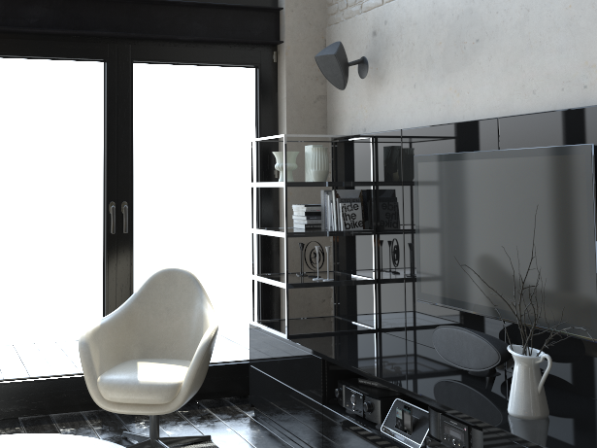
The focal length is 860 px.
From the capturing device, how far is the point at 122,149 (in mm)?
5522

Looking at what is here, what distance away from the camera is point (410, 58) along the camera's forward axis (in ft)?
16.2

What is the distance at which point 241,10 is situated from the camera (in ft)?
18.9

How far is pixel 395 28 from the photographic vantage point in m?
5.07

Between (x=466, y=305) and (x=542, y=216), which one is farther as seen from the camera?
(x=466, y=305)

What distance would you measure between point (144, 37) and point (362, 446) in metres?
2.93

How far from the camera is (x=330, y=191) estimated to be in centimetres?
537

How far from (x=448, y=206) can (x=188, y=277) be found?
1.58 m

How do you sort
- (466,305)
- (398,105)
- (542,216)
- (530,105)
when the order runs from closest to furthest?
(542,216), (530,105), (466,305), (398,105)

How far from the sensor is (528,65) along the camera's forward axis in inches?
158

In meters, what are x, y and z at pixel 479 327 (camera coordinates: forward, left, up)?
(4.31, -0.86, -0.49)

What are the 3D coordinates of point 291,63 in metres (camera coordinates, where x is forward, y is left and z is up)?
(5.84, 0.04, 1.10)

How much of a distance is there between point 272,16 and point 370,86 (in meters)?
0.98

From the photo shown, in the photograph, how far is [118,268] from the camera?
554cm

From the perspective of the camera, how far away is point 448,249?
14.4ft

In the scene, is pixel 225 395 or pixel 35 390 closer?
pixel 35 390

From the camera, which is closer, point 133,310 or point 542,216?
point 542,216

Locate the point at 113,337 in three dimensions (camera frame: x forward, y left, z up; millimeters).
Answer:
(4774, 1023, -624)

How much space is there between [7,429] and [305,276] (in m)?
1.98

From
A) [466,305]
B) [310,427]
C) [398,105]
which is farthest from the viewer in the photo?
[398,105]

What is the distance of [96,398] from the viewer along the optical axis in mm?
4397

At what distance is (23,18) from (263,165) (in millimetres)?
1873

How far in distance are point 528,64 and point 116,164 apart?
8.93 feet
